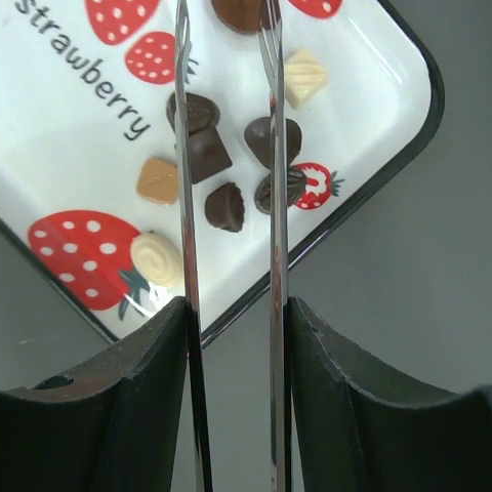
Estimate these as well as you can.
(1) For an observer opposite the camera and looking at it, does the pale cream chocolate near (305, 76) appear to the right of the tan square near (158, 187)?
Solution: no
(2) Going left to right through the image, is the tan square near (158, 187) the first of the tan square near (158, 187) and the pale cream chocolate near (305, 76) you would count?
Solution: yes
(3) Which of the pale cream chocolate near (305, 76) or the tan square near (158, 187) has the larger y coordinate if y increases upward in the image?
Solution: the pale cream chocolate
